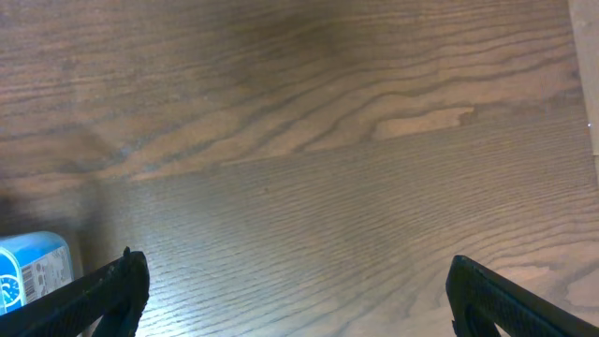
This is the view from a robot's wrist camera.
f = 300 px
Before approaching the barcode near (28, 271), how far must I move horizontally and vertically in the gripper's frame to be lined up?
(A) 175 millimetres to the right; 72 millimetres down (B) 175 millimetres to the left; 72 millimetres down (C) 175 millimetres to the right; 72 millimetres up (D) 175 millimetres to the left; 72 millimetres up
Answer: (B) 175 millimetres to the left; 72 millimetres down
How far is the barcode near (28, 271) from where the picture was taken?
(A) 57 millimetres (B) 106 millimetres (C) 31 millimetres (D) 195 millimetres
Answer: (D) 195 millimetres
